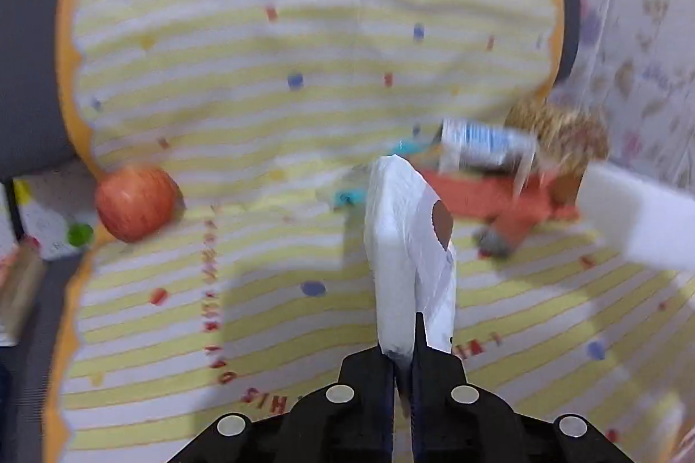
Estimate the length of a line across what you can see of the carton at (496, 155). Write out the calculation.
Real span: about 10.2 cm
Opposite edges: (438, 139), (532, 165)
Span in pixels = sqrt((532 - 438)^2 + (165 - 139)^2) = 98 px
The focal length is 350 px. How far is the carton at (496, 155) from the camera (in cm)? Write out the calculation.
Distance from the camera = focal length * real span / span in pixels = 350 * 10.2 / 98 = 36.4 cm
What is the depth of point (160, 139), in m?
0.256
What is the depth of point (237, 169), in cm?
30.8
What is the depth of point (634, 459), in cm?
14.1
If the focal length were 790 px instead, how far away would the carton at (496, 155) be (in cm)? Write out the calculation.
Distance from the camera = focal length * real span / span in pixels = 790 * 10.2 / 98 = 82.2 cm
